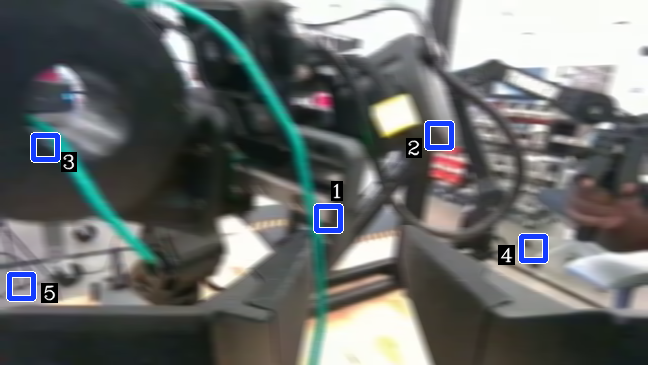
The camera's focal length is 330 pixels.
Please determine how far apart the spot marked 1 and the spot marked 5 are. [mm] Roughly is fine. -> Approx. 2230 mm.
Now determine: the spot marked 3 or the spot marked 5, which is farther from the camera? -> The spot marked 5.
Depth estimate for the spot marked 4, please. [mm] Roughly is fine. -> Approx. 2604 mm.
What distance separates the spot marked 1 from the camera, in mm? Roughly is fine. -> Approx. 134 mm.
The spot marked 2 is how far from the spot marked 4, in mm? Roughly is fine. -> Approx. 2928 mm.
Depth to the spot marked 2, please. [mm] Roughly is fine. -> Approx. 199 mm.
